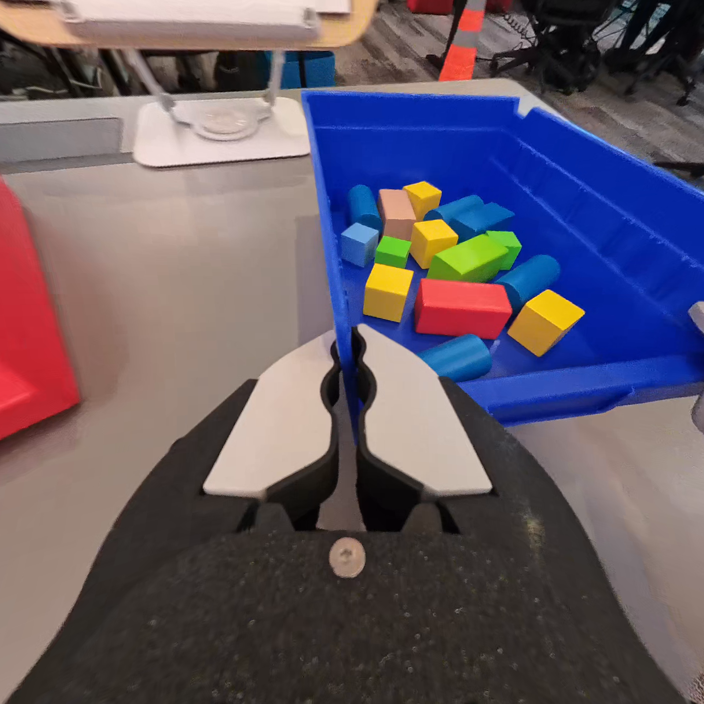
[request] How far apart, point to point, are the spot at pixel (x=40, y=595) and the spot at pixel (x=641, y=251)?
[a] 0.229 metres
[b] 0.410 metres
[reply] b
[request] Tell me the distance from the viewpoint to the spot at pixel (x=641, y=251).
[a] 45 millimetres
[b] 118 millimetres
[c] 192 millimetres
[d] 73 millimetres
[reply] c
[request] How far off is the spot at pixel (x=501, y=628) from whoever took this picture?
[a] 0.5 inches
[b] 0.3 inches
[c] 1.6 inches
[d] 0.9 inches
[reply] c
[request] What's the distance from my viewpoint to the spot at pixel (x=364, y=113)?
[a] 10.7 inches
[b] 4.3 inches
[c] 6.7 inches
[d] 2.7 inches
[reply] a
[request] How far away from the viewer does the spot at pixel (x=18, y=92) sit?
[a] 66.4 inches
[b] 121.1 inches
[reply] a
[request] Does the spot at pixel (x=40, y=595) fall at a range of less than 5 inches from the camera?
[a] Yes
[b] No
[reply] b
